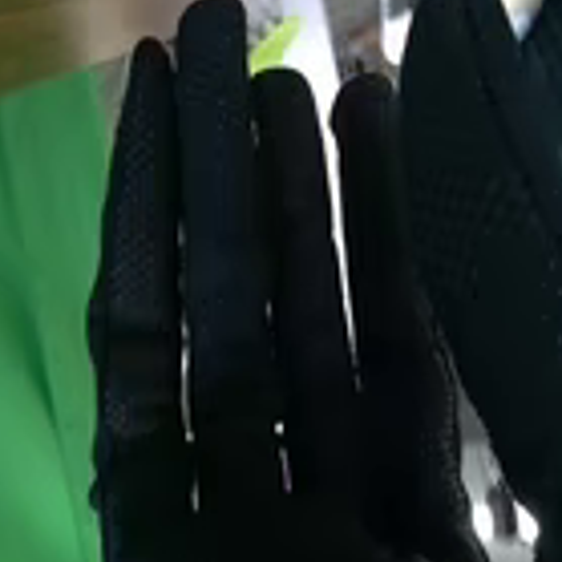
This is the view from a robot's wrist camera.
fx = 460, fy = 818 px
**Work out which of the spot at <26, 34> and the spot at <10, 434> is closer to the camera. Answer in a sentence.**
The spot at <26, 34> is in front.

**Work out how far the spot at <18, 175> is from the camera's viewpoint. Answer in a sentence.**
Its depth is about 1170 mm.

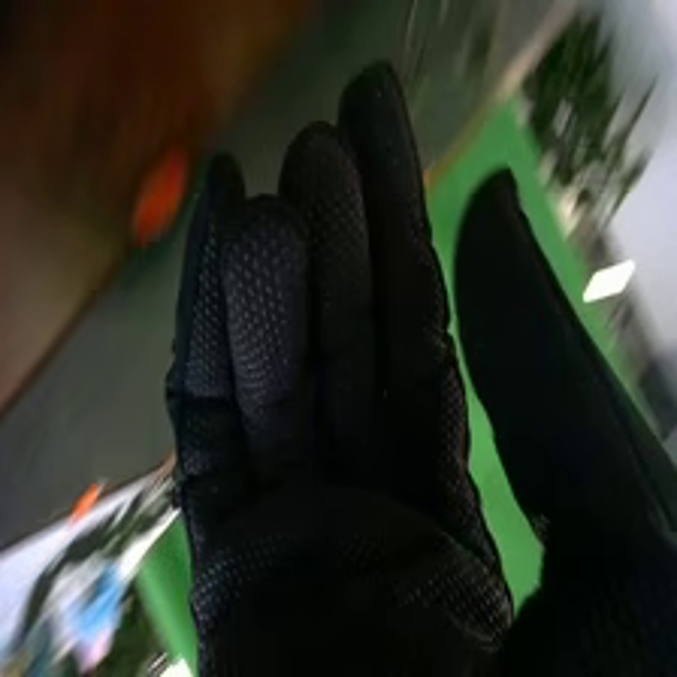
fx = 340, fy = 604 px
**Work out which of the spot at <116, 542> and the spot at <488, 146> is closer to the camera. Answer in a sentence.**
The spot at <116, 542> is in front.

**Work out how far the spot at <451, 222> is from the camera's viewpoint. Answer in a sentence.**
Its depth is about 1341 mm.

